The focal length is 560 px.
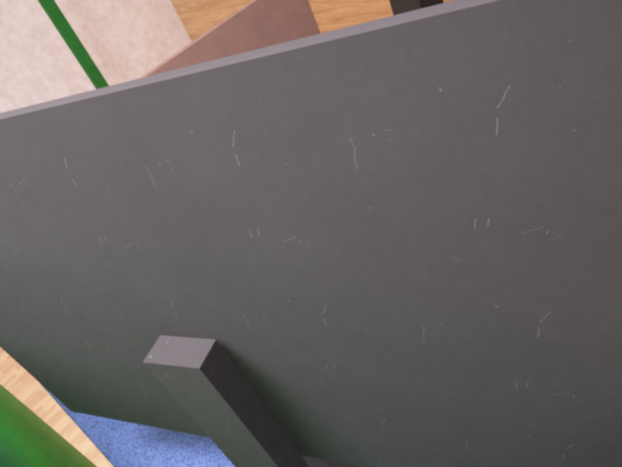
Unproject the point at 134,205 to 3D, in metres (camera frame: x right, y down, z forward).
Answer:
(-0.103, -0.017, 0.324)

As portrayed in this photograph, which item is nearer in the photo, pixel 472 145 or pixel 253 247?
pixel 472 145

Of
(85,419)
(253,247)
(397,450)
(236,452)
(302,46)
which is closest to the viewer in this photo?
(302,46)

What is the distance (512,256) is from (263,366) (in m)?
0.220

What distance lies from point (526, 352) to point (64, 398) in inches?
21.01

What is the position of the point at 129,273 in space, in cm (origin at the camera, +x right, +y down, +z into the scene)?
(-12.5, 2.7, 38.1)

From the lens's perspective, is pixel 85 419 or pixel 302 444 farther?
pixel 85 419

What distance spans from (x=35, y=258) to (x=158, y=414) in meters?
0.221

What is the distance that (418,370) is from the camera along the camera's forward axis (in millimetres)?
338

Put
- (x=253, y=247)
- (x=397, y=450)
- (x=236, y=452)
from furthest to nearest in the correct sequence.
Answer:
(x=236, y=452), (x=397, y=450), (x=253, y=247)

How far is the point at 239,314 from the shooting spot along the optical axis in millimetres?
368

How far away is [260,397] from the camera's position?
444mm

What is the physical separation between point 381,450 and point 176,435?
377 mm

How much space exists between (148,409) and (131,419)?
0.056 m

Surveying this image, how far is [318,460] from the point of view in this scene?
0.604 meters

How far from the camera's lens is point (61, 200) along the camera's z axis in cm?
34.8

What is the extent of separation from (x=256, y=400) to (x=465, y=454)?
16.1cm

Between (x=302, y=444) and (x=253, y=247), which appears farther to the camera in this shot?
(x=302, y=444)

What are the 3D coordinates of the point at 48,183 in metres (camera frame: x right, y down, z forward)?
(-0.161, -0.031, 0.340)

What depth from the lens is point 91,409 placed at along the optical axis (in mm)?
623

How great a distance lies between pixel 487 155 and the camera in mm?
218

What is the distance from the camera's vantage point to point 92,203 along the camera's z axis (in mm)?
338

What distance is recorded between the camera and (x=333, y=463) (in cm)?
59.5
